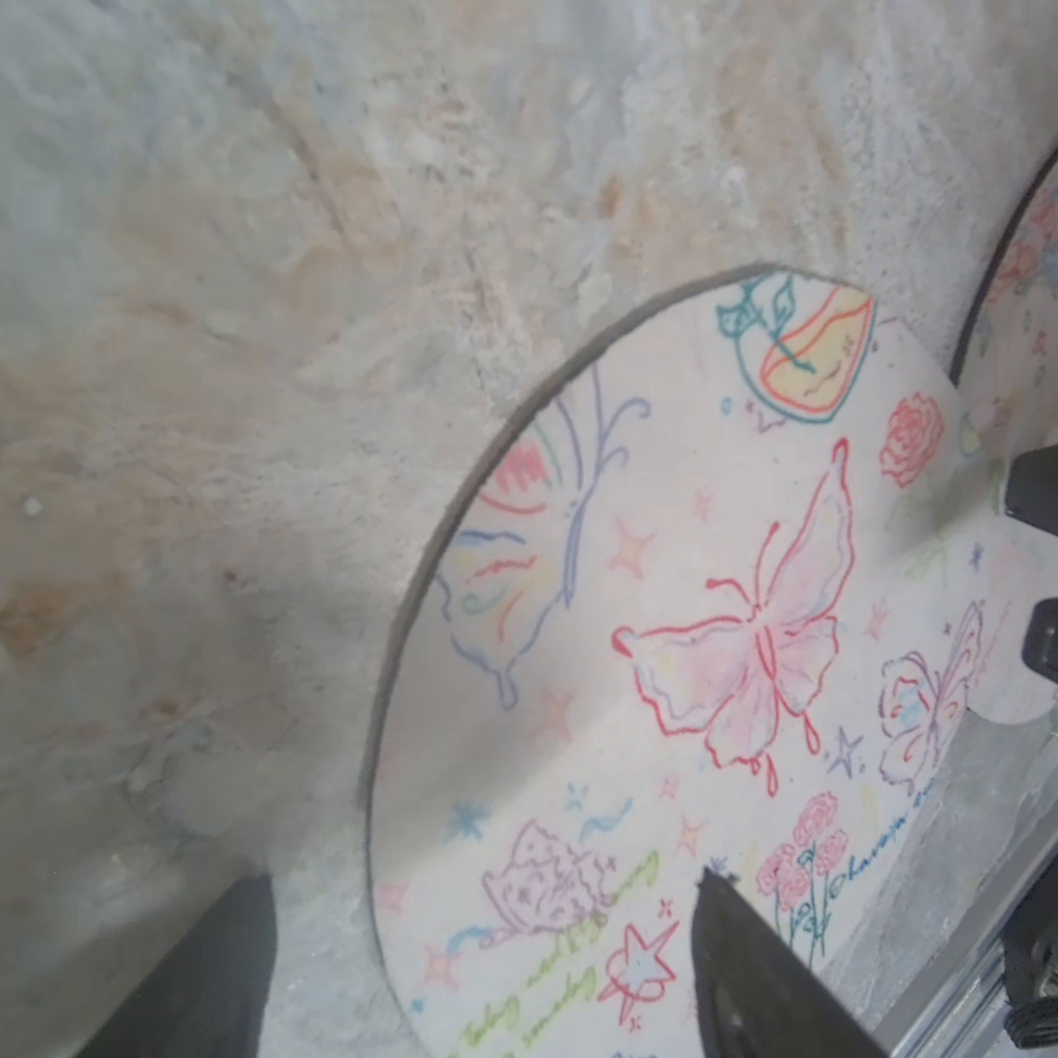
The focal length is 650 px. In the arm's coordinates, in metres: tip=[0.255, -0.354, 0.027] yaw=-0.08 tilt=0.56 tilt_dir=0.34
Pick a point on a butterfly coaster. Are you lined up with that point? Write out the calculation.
Butterfly coaster: at (689, 644)
Spot straight below the gripper: (456, 832)
Error right in the image ~ 0.049 m
Error up in the image ~ 0.020 m
Image right, in the arm's axes = (cos(yaw), sin(yaw)) = (cos(-0.08), sin(-0.08)) = (0.997, -0.080)
Image up, in the arm's axes = (-sin(yaw), cos(yaw)) = (0.080, 0.997)
Move = error right * image right + error up * image up = 0.049 * (0.997, -0.080) + 0.020 * (0.080, 0.997) = (0.050, 0.016) m
Goal = tip + move = (0.255, -0.354) + (0.050, 0.016) = (0.305, -0.338) m
Distance to move = sqrt(0.050**2 + 0.016**2) = 0.052 m
Lined up (within 0.02 m)? 0.052 >= 0.02, so no
